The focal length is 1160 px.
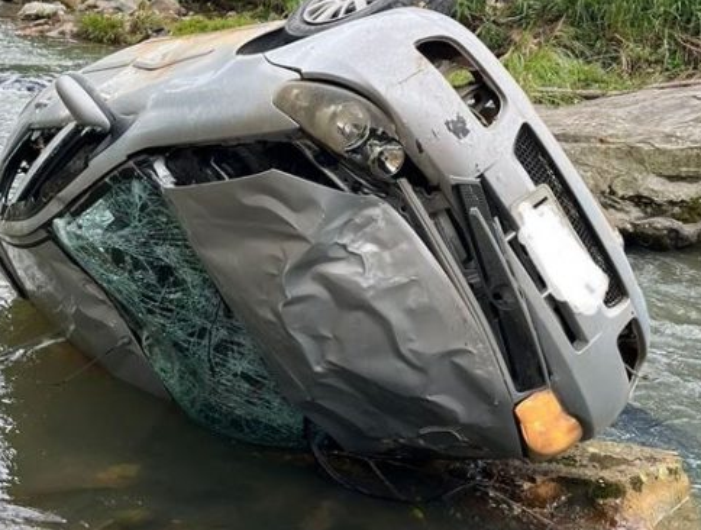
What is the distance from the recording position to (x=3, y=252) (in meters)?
4.73

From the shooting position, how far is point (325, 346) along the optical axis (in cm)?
314

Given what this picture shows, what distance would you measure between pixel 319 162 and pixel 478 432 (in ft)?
2.79

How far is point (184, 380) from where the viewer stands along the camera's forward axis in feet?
13.0

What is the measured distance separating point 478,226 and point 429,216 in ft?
0.43

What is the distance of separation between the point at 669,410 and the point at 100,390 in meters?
2.31

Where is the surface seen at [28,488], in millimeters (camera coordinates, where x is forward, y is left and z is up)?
(4008, 1098, -763)

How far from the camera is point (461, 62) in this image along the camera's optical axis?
10.9 ft

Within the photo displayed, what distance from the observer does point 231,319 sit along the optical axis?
3.51 meters

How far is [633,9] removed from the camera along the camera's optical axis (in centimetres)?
1250

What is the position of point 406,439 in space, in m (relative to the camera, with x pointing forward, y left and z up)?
(3.32, -0.16, -0.50)

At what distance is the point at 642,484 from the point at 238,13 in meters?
13.3

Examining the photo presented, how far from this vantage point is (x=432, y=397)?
3117 millimetres

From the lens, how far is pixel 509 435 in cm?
313

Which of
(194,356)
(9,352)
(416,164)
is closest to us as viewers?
(416,164)

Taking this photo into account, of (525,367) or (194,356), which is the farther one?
(194,356)

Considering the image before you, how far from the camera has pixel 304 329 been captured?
3.14 meters

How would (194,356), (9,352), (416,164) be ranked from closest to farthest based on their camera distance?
(416,164)
(194,356)
(9,352)

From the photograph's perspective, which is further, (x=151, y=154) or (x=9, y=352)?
(x=9, y=352)

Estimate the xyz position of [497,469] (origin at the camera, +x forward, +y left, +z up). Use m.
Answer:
(3.88, -0.49, -0.68)

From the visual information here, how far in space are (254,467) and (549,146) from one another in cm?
158

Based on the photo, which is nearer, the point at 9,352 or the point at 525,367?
the point at 525,367

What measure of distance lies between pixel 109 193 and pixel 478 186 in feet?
4.11
